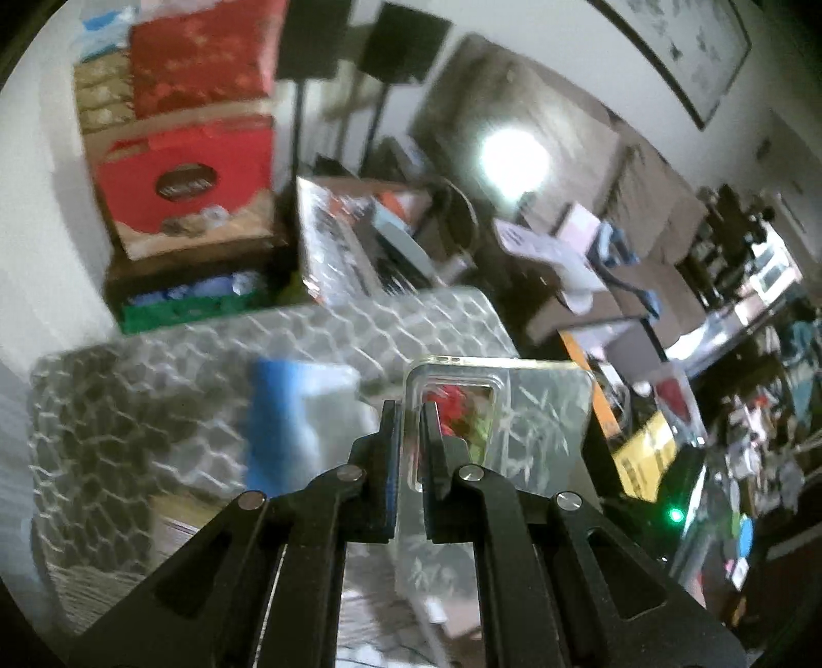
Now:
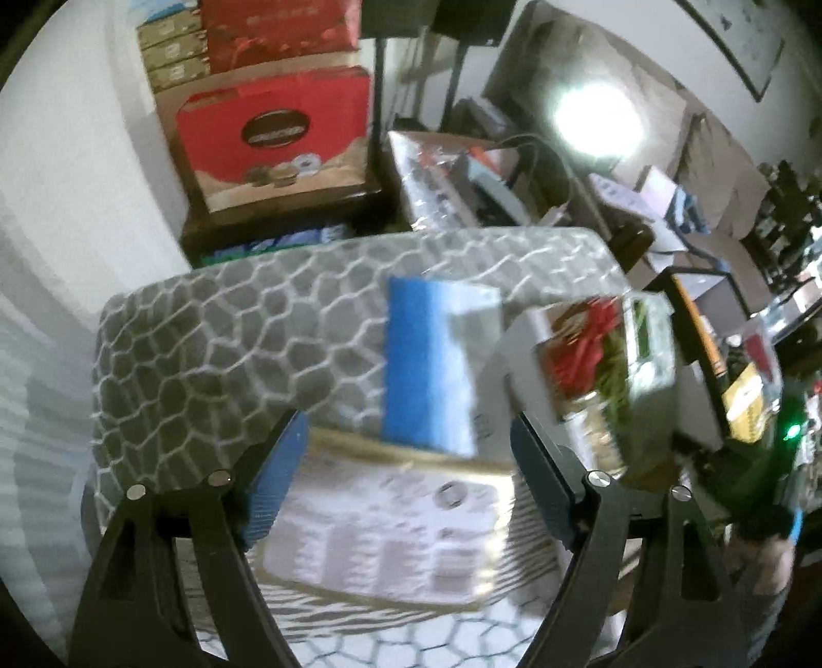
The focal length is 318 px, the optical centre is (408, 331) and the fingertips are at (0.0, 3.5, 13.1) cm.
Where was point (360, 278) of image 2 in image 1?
[228, 358]
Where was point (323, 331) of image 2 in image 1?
[197, 408]
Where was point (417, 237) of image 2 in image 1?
[284, 316]
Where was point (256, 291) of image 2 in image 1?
[144, 367]
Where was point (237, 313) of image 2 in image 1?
[131, 387]
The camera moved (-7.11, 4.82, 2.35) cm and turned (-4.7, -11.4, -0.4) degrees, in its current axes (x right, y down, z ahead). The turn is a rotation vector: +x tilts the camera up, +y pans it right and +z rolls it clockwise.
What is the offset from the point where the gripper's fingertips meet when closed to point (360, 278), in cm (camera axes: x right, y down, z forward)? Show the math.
Same point in image 1: (228, 358)
Lens distortion: too large to triangulate
Depth by eye ≈ 26.9 cm
Right of the camera = (x − centre x) × depth / focal length = (360 − 408) × 26.9 / 318 = -4.1 cm
Down from the camera = (y − centre y) × depth / focal length = (278 − 331) × 26.9 / 318 = -4.5 cm
From the fingertips = (right, down, depth) − fingertips = (-4.1, -4.5, 26.9) − (0.0, 3.5, 13.1) = (-4.1, -8.0, 13.8) cm
If I closed now, would that point be between the fingertips? no
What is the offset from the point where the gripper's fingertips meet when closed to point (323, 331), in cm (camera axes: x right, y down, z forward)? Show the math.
Same point in image 1: (197, 408)
Lens distortion: too large to triangulate
Depth by eye ≈ 24.3 cm
Right of the camera = (x − centre x) × depth / focal length = (323 − 408) × 24.3 / 318 = -6.5 cm
Down from the camera = (y − centre y) × depth / focal length = (331 − 331) × 24.3 / 318 = 0.0 cm
From the fingertips = (right, down, depth) − fingertips = (-6.5, 0.0, 24.3) − (0.0, 3.5, 13.1) = (-6.5, -3.5, 11.2) cm
If I closed now, would that point be between the fingertips? no
